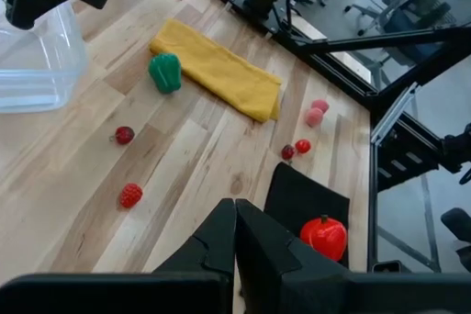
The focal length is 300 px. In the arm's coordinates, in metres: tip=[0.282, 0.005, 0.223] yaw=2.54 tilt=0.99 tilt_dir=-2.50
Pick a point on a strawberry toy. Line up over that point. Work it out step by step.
Strawberry toy: pixel (131, 193)
Where the gripper would land: (115, 300)
Gap right in the image ≈ -0.005 m, after correcting for the viewing angle (in raw pixels, the point is right of the landing spot)
Gap up in the image ≈ 0.107 m
Image right, in the arm's axes = (cos(yaw), sin(yaw)) = (cos(2.54), sin(2.54)) = (-0.824, 0.566)
Image up, in the arm's axes = (-sin(yaw), cos(yaw)) = (-0.566, -0.824)
Move = gap right * image right + gap up * image up = -0.005 * (-0.824, 0.566) + 0.107 * (-0.566, -0.824) = (-0.056, -0.091) m
New position = tip + move = (0.282, 0.005) + (-0.056, -0.091) = (0.226, -0.086) m
Distance to move = sqrt((-0.056)^2 + (-0.091)^2) = 0.107 m
Lined up already (within 0.02 m)? 0.107 >= 0.02, so no
